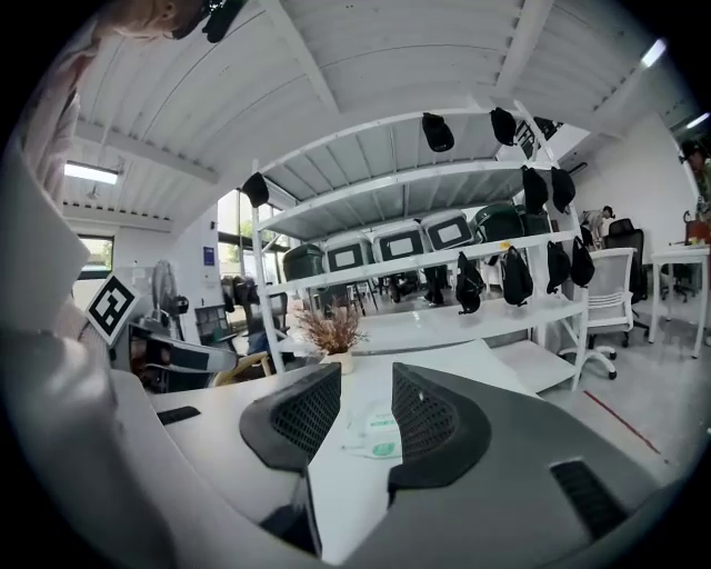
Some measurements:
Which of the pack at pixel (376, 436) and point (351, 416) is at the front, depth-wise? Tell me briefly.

The pack at pixel (376, 436) is closer.

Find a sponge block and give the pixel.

I don't see any sponge block in this image.

